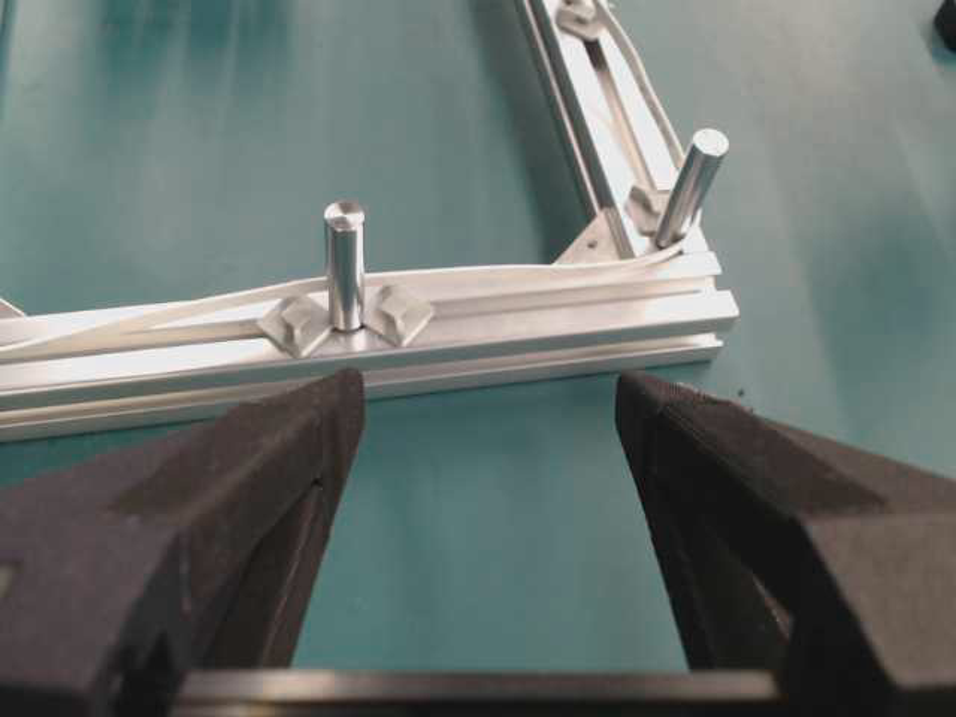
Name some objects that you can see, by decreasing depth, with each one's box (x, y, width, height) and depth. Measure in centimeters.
1. silver aluminum rail: [0, 0, 738, 441]; 34.4 cm
2. metal cylindrical pin: [654, 128, 75, 121]; 31.0 cm
3. metal cylindrical pin: [324, 200, 40, 132]; 27.7 cm

